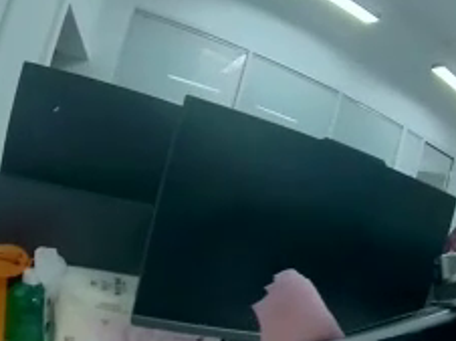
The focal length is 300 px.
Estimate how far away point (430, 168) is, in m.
4.059
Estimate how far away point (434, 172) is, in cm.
411.5
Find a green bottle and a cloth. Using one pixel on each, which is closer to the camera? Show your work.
Green bottle: pixel (27, 309), depth ≈ 41.0 cm
Cloth: pixel (293, 313), depth ≈ 20.5 cm
Compare the depths: 20.5 < 41.0
Closer: cloth
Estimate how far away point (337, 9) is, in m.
2.977
